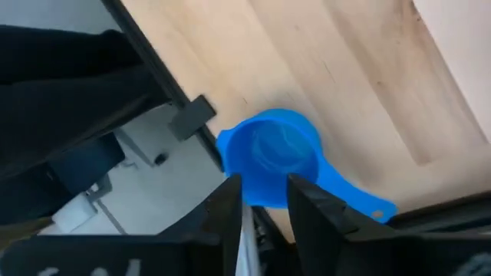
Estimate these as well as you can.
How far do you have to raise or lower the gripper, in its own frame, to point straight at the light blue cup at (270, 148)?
36 mm down.

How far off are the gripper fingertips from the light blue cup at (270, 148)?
130 mm.

